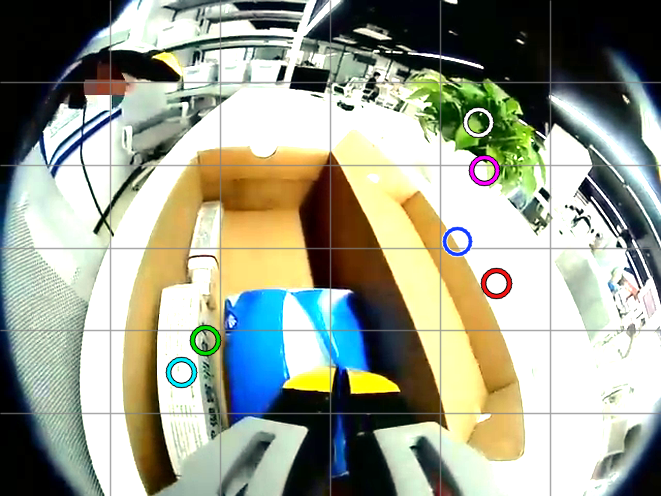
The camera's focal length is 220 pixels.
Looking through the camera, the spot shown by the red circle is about 315 millimetres away.
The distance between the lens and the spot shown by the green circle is 116 millimetres.
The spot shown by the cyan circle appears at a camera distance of 83 millimetres.
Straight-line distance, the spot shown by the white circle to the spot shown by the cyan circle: 507 millimetres.
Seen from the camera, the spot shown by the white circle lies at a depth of 279 millimetres.
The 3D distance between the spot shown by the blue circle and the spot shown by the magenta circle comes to 221 millimetres.
